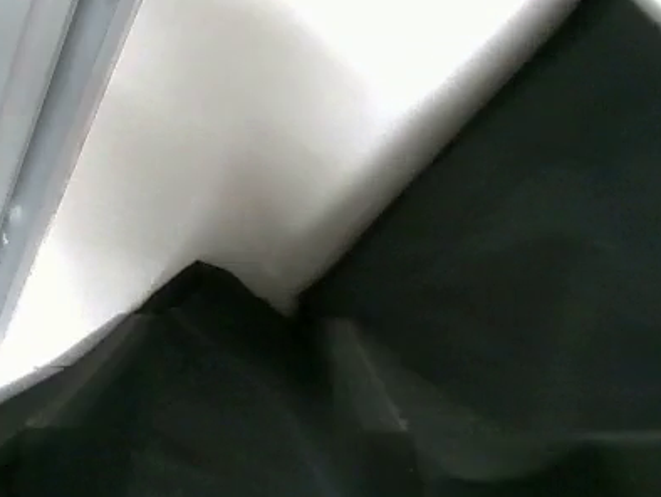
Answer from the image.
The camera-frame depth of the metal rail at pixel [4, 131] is 7.0 inches.
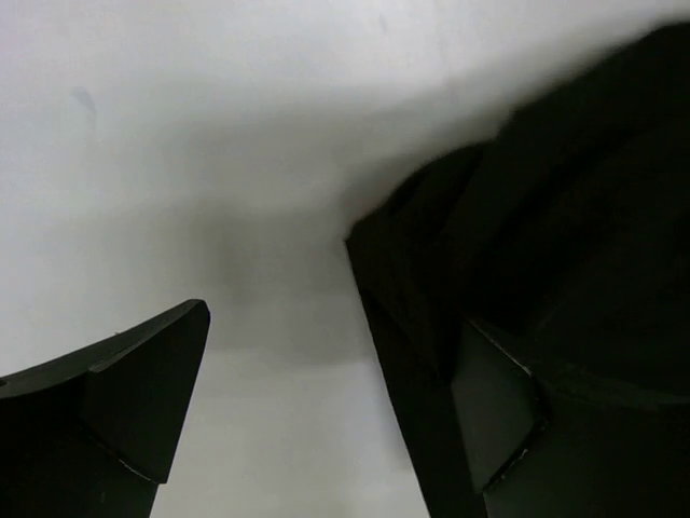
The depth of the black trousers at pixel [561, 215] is 7.6 inches.
